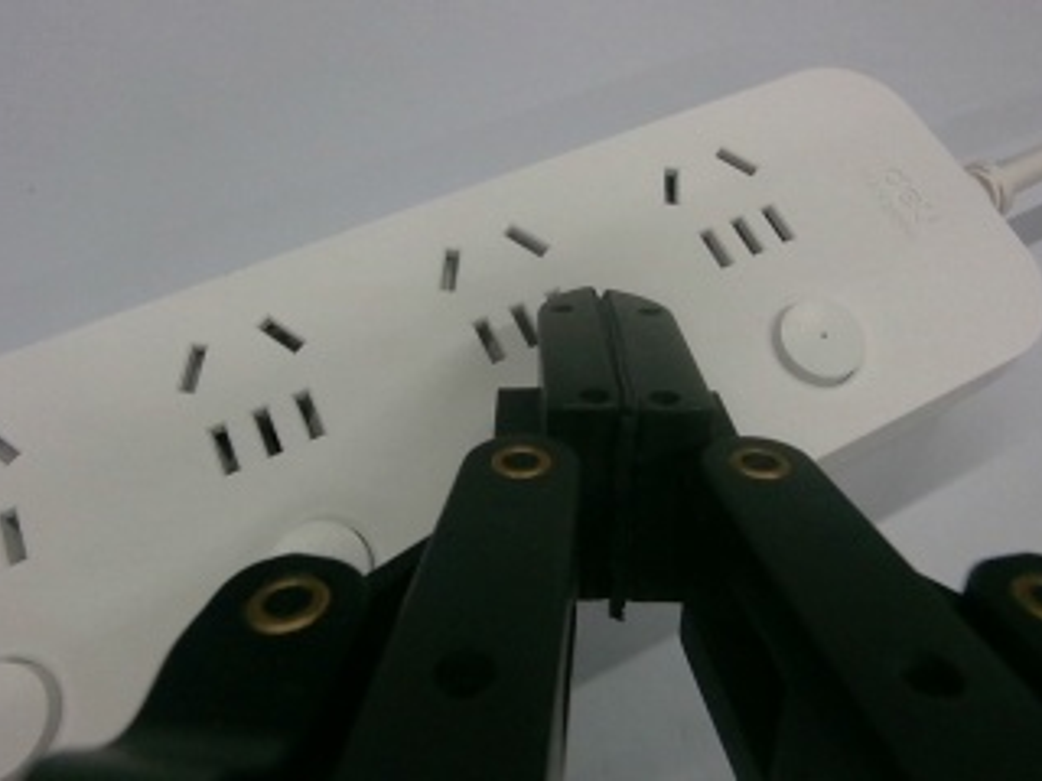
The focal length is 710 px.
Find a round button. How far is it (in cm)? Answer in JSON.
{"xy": [818, 340], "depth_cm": 11.1}
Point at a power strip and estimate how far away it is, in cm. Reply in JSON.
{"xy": [350, 327], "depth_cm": 10.9}
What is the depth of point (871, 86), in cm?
13.5
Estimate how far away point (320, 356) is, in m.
0.107
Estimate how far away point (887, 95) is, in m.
0.134
